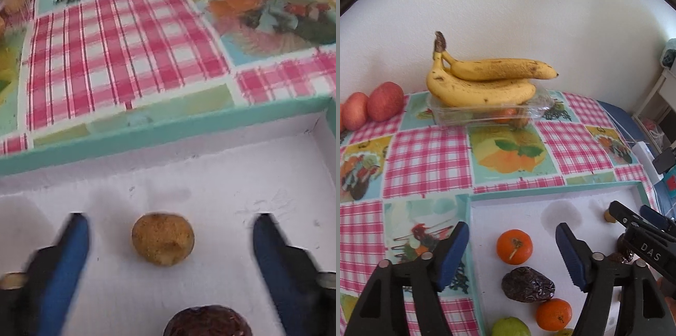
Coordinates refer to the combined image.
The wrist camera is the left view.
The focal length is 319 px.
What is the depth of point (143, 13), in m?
0.213
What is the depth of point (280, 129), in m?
0.146
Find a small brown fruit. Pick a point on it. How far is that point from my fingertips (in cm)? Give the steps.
Where the fingertips would meet: pixel (171, 225), depth ≈ 12.9 cm
Small brown fruit: pixel (163, 240), depth ≈ 11.8 cm
Forward = object depth - fingertip depth = 11.8 - 12.9 = -1.1 cm
Right of the fingertips ≈ -0.3 cm
Down from the fingertips ≈ 0.3 cm
Straight-line distance = √(forward² + right² + down²) = √((-1.1)² + (-0.3)² + 0.3²) = 1.2 cm
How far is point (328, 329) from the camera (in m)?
0.055
